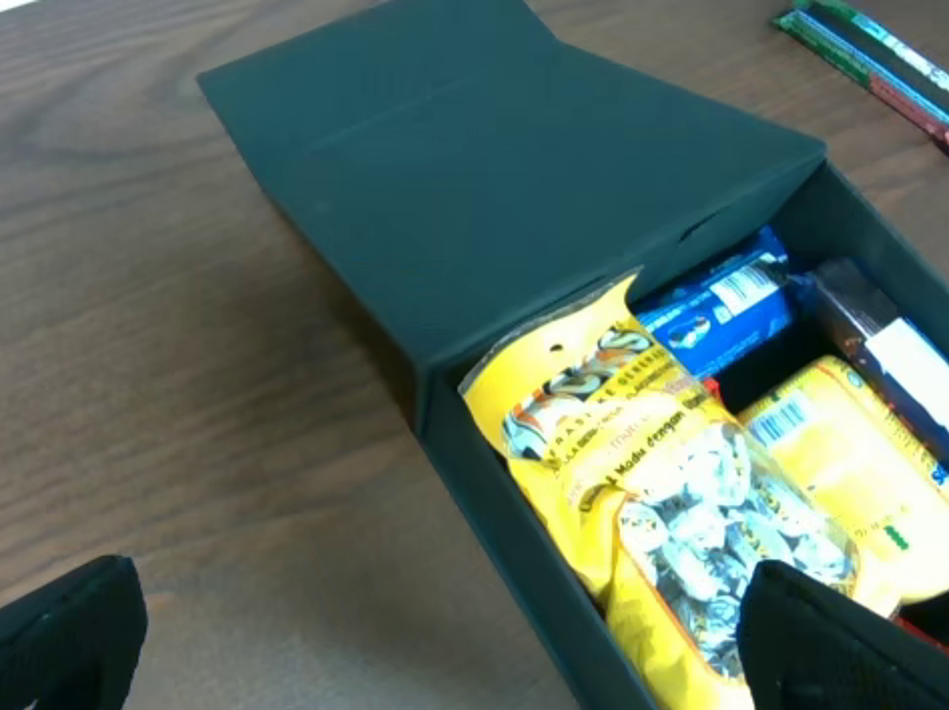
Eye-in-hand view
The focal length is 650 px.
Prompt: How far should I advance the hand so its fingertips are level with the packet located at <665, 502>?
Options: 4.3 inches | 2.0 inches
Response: 4.3 inches

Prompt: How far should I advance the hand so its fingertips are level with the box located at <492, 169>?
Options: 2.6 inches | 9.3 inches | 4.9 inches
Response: 9.3 inches

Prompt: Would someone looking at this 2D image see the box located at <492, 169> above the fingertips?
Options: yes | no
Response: yes

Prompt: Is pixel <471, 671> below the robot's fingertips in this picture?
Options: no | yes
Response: yes

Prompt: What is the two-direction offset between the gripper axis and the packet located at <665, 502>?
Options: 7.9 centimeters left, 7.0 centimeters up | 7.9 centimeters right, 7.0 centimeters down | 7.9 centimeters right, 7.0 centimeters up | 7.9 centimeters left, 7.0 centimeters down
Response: 7.9 centimeters right, 7.0 centimeters down

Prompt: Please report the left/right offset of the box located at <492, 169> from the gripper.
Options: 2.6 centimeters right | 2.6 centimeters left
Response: 2.6 centimeters right

